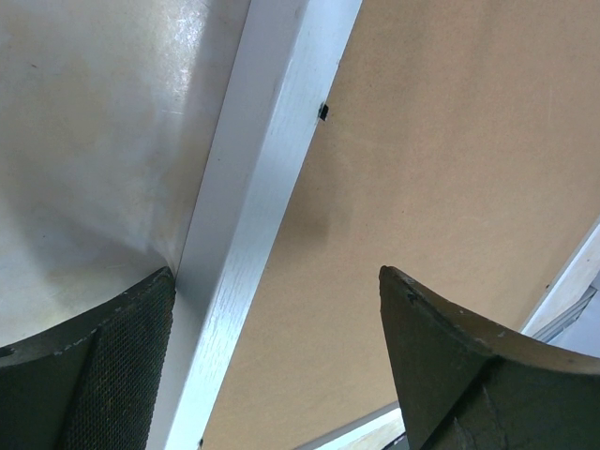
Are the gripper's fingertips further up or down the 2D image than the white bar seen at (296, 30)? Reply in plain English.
In the 2D image, the gripper's fingertips appear further down.

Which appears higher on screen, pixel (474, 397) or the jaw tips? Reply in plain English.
The jaw tips are higher in the shot.

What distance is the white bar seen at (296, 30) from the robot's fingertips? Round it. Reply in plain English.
The white bar seen at (296, 30) lies roughly 8 centimetres from the fingertips.

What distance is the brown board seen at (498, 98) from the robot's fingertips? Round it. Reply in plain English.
The brown board seen at (498, 98) lies roughly 15 centimetres from the fingertips.

